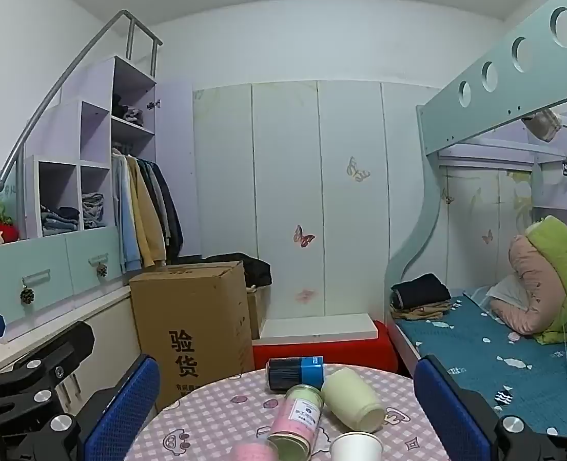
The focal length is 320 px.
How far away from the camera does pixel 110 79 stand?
1294 millimetres

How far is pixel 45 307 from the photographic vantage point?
838 mm

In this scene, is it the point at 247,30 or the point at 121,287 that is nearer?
the point at 121,287

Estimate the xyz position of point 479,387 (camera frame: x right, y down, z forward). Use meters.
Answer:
(0.699, 0.532, 0.861)

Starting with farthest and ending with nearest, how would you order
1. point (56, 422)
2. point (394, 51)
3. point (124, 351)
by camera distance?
1. point (394, 51)
2. point (124, 351)
3. point (56, 422)

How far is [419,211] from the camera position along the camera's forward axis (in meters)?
1.811

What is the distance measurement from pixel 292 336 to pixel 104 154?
4.363 ft

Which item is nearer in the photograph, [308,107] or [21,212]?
[21,212]

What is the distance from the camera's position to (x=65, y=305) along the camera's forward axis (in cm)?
95.0

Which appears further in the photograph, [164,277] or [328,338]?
[328,338]

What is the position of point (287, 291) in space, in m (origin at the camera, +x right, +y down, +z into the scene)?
(0.025, 0.371, 1.900)

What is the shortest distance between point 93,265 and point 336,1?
2175 millimetres

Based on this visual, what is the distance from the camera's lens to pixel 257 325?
1.595m

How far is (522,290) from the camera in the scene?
50.04 inches

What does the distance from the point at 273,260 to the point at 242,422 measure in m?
1.428

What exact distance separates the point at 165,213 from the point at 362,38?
1657 millimetres

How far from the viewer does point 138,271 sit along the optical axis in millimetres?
1422

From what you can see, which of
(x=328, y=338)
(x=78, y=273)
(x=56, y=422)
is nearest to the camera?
(x=56, y=422)

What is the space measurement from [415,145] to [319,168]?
619 millimetres

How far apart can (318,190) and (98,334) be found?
54.59 inches

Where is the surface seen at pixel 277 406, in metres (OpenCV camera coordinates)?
(-0.012, 0.323, 0.522)

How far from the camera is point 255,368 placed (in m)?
1.528

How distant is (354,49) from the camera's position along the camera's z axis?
1.784 m
